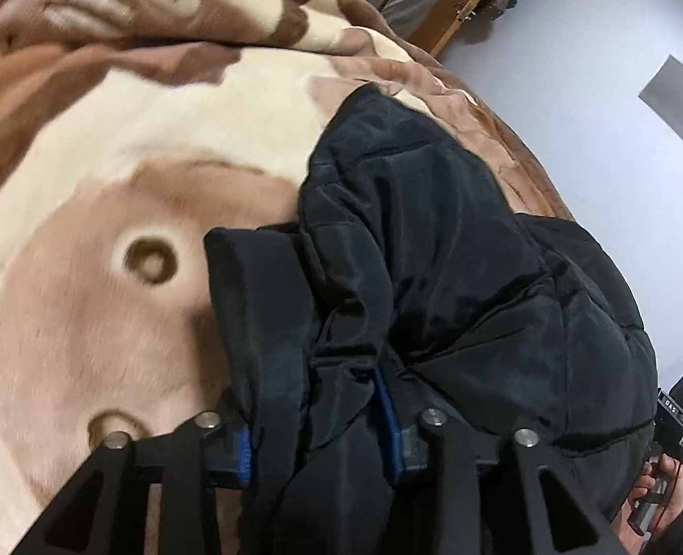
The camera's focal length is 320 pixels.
Of pixel x=78, y=122 and the blanket at x=66, y=232, the more distant from the viewpoint is pixel x=78, y=122.
Looking through the camera, pixel x=187, y=292 is about 15.3 cm away.
Straight-line distance, the blanket at x=66, y=232 to the jacket at x=450, y=283: 20.1 cm.
The camera sees the jacket at x=450, y=283 at a depth of 13.0 cm.
The distance from the camera to pixel x=76, y=206 is 13.3 cm.
The direct distance between pixel x=155, y=264 and pixel x=424, y=278 works out to 13.7 cm.
Given pixel x=441, y=424 and pixel x=442, y=377, the farther one from the lens is pixel x=442, y=377.
